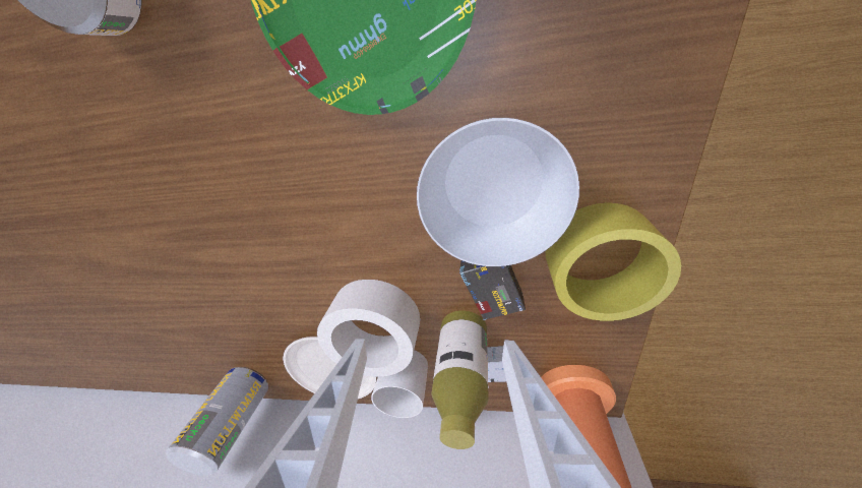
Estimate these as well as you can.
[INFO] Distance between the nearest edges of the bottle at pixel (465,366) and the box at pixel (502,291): 0.7 inches
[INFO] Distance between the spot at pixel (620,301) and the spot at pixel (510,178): 5.9 inches
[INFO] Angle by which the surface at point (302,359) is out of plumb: 90°
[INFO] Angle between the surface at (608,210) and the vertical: 0°
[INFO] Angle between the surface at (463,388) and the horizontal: 61°
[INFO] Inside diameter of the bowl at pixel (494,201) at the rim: 4.6 inches
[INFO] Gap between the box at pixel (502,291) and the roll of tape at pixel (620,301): 1.3 inches
